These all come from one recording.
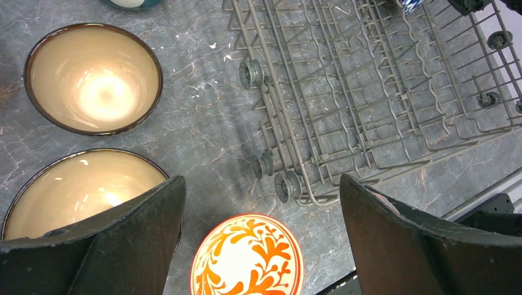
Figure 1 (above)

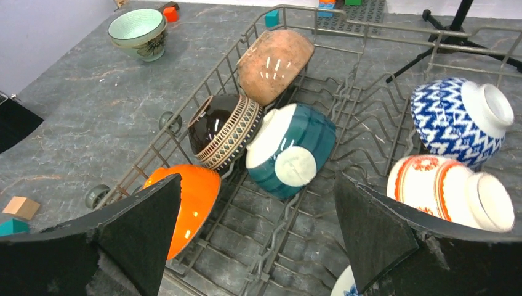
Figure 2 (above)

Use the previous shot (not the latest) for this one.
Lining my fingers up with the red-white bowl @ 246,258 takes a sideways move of 1.9 cm left.
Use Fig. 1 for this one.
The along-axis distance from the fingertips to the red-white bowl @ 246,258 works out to 1.4 cm.
